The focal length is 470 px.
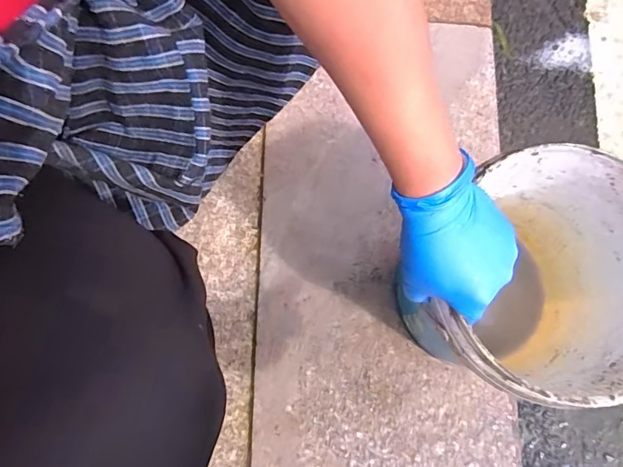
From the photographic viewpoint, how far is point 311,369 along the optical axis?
554mm

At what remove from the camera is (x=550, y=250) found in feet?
1.75

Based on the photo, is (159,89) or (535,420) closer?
(159,89)

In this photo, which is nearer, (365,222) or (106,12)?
(106,12)

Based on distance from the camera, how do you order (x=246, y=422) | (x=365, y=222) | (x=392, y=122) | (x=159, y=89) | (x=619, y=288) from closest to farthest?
(x=392, y=122)
(x=159, y=89)
(x=619, y=288)
(x=246, y=422)
(x=365, y=222)

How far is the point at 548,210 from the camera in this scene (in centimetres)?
49.5

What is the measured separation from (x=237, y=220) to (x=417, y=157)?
336 mm

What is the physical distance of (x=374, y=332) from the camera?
56.8 cm

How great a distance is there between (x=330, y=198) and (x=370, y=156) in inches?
3.17

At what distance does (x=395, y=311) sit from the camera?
22.58 inches

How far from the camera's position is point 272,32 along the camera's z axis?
36.8 cm

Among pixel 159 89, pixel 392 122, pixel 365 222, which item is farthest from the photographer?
pixel 365 222

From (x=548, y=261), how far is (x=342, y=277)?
241 millimetres

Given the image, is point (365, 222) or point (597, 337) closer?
point (597, 337)

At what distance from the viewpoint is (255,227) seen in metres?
0.59

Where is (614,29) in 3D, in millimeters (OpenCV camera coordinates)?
(479, -322, 739)

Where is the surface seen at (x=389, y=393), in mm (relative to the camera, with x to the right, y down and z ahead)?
(92, 188, 554)

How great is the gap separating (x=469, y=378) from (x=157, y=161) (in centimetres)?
43.9

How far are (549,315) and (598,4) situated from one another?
54.0 centimetres

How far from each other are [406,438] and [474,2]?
59.9 centimetres

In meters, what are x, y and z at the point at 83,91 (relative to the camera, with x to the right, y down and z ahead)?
(-0.164, -0.102, 0.342)

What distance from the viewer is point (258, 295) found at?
0.57m

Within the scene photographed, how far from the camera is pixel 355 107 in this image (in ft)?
0.95
